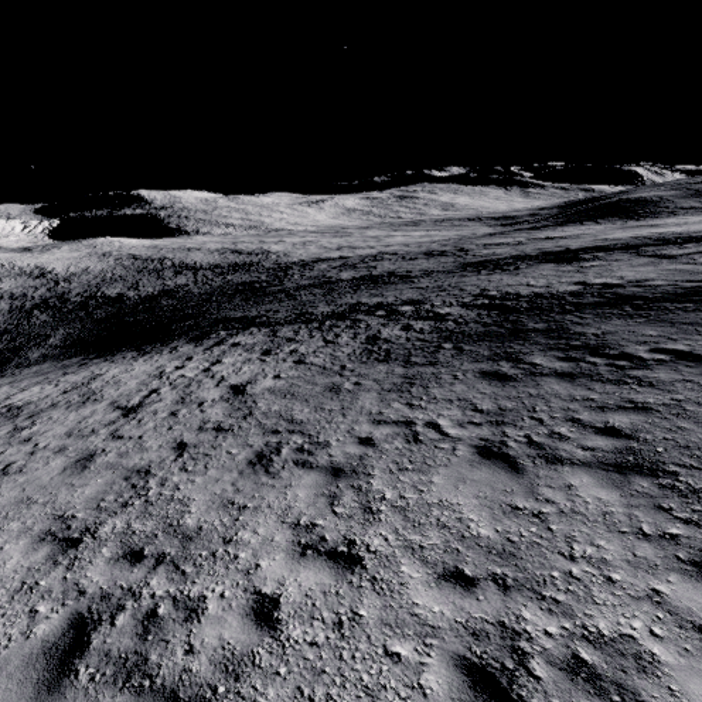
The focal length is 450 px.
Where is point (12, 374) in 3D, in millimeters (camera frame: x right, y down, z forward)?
(-29498, 2134, 40520)

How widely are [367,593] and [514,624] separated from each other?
1.46m

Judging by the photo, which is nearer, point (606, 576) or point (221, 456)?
point (606, 576)

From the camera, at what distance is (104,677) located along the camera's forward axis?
13.3 feet

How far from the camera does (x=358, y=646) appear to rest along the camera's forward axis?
13.0 ft

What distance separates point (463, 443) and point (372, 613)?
388 cm

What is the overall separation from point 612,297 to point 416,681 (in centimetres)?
1590

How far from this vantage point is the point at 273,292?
48.5 m

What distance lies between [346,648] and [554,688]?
5.65 feet

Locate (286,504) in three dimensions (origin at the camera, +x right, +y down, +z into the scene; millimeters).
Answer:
(-940, 2270, 6607)

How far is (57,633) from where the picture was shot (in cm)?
470

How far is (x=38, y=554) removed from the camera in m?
6.30

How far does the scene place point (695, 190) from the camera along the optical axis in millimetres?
73343

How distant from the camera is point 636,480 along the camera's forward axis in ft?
18.8

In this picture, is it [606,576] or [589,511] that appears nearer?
[606,576]

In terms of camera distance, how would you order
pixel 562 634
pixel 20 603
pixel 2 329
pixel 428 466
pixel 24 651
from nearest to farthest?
pixel 562 634
pixel 24 651
pixel 20 603
pixel 428 466
pixel 2 329

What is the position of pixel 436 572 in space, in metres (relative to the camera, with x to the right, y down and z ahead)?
(0.92, 2.38, 4.73)

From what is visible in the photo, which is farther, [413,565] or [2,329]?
[2,329]

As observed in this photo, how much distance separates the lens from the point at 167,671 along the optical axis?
4.00 meters

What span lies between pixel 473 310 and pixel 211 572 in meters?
16.1

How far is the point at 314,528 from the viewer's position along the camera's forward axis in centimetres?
589

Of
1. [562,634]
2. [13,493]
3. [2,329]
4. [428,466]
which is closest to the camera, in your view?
[562,634]

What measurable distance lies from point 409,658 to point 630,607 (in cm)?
203
